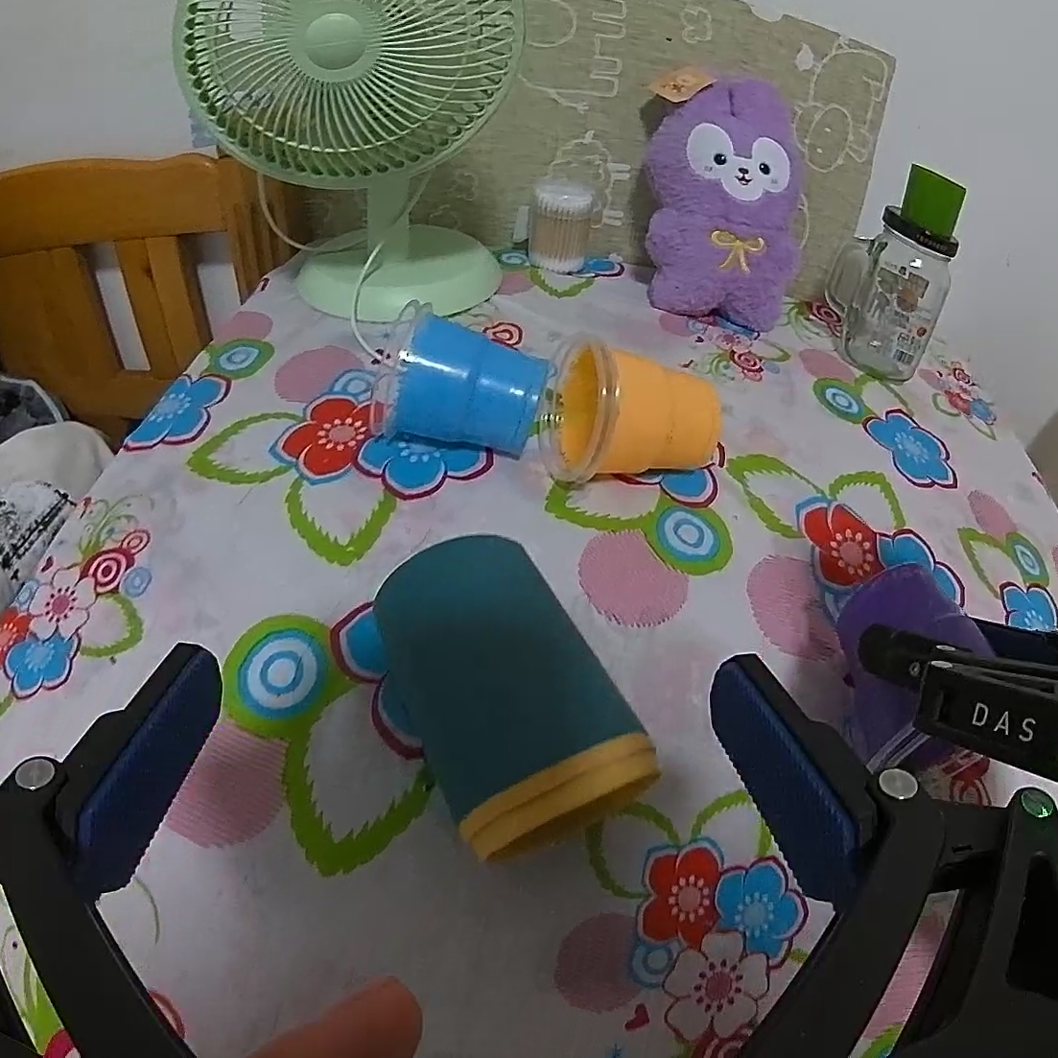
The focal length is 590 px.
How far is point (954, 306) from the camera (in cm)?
47.3
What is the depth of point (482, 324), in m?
0.431
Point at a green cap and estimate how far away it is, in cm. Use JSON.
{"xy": [933, 202], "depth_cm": 30.9}
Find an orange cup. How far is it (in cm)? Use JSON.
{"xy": [619, 411], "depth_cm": 26.5}
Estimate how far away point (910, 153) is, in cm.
38.4
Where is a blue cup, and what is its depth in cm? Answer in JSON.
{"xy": [448, 385], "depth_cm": 28.8}
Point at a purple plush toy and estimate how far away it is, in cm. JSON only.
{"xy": [725, 163], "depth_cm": 38.5}
